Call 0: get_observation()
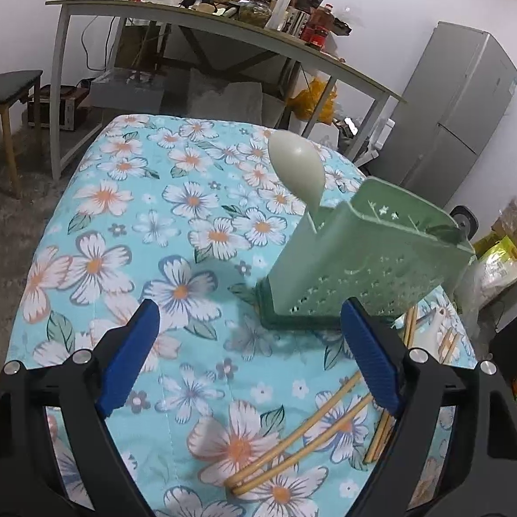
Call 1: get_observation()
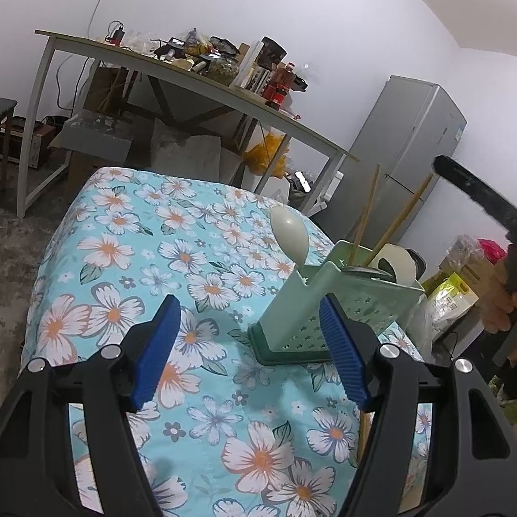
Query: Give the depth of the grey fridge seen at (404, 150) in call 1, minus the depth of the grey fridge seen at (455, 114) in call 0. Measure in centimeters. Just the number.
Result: 39.2
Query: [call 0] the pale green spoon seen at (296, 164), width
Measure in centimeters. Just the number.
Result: 5.8
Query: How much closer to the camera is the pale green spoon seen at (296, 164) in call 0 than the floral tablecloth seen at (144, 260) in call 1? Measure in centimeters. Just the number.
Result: 12.4
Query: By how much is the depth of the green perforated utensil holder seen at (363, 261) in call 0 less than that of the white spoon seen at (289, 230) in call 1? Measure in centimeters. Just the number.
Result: 6.7
